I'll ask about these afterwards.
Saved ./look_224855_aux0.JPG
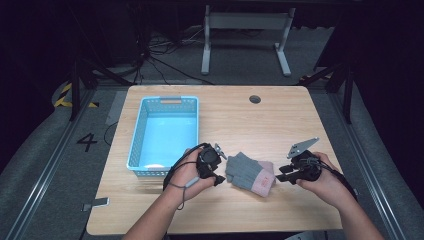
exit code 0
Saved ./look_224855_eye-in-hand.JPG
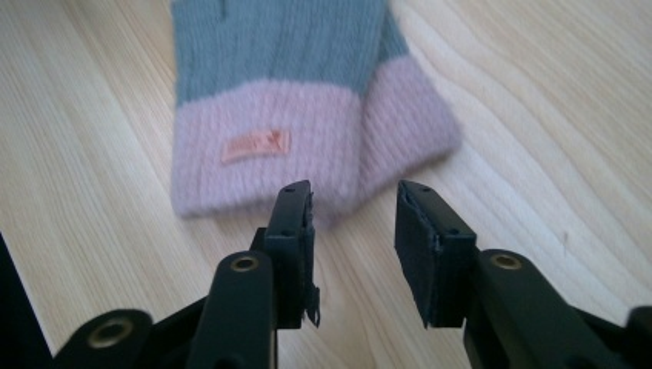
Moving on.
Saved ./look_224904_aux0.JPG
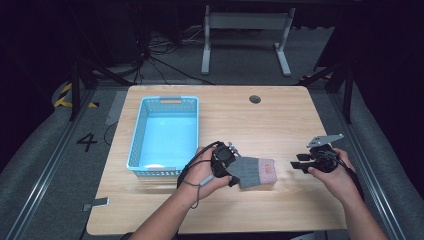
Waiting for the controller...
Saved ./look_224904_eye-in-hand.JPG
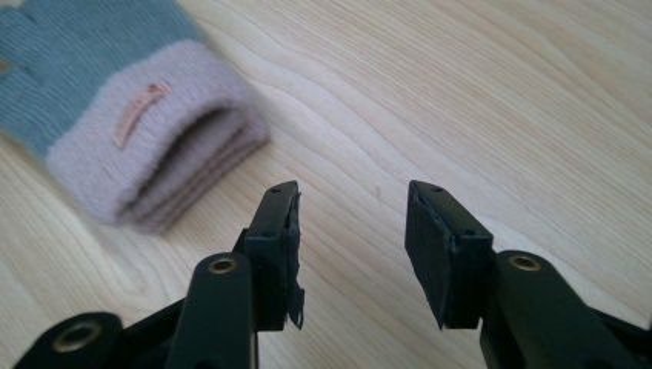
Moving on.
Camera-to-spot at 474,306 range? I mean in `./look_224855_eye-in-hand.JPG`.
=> Approx. 7.0 centimeters.
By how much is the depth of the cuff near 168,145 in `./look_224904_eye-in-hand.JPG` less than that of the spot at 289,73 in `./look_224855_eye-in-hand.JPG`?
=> 2.2 centimeters.
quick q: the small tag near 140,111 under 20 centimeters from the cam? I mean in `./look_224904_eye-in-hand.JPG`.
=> Yes.
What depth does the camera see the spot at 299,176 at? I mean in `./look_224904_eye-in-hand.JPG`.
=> Approx. 16.4 centimeters.
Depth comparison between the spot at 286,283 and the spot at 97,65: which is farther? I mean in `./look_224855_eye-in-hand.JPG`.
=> The spot at 97,65.
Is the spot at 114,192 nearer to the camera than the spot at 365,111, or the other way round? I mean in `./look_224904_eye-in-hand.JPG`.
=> The spot at 114,192.
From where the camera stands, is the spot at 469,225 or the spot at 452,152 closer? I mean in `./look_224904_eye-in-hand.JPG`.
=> The spot at 469,225.
